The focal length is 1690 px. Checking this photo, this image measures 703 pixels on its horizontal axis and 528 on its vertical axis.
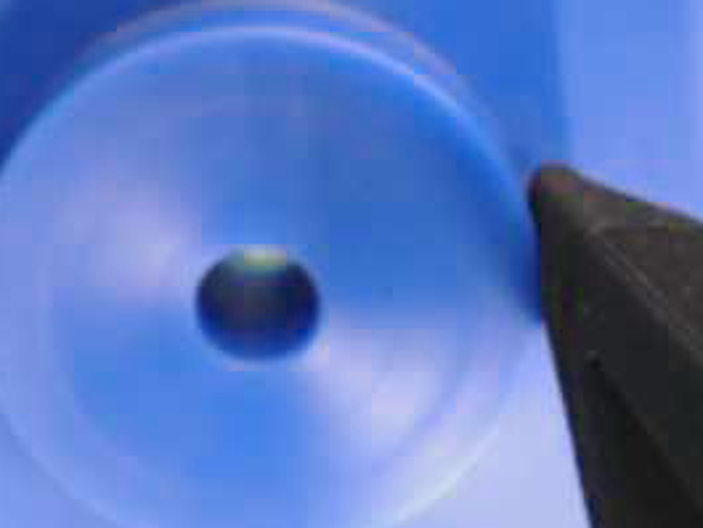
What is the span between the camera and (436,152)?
0.155 m

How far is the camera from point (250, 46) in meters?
0.150

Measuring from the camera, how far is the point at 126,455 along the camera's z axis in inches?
6.44

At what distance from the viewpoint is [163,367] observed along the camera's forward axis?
6.34 inches

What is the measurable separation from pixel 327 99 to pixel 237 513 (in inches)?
1.65

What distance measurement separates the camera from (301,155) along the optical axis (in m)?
0.154

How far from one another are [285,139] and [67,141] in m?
0.020

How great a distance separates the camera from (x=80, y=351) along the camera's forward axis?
6.31 inches

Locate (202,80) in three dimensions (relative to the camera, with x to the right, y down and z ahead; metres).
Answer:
(-0.013, -0.016, 0.151)

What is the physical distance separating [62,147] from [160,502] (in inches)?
1.44

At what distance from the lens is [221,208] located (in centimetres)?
15.6

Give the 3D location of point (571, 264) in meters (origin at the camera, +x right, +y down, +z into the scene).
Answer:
(0.019, 0.000, 0.149)

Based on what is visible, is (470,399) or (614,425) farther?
(470,399)

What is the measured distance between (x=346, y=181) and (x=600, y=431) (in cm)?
3.2

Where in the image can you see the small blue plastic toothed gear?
(253, 30)

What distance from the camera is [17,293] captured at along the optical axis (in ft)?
0.518

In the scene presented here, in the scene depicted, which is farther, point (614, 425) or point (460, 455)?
point (460, 455)
